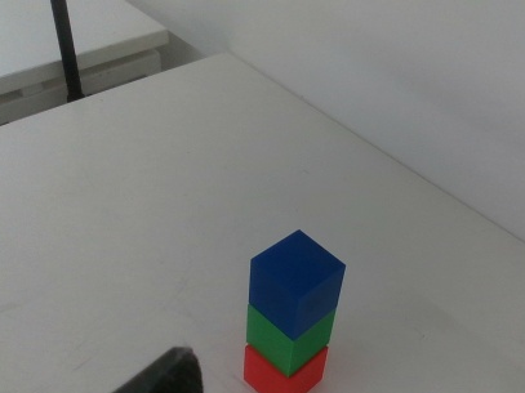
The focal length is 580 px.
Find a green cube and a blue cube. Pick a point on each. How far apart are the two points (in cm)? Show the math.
Green cube: at (287, 352), depth ≈ 44.3 cm
Blue cube: at (297, 272), depth ≈ 41.4 cm
Gap across the image ≈ 6.3 cm
Depth gap = 44.3 - 41.4 = 2.9 cm
Distance = sqrt(gap across the image^2 + depth gap^2) = sqrt(6.3^2 + 2.9^2) = 6.9 cm
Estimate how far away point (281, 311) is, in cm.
42.0
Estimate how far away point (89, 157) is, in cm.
69.6
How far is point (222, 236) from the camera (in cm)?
64.2
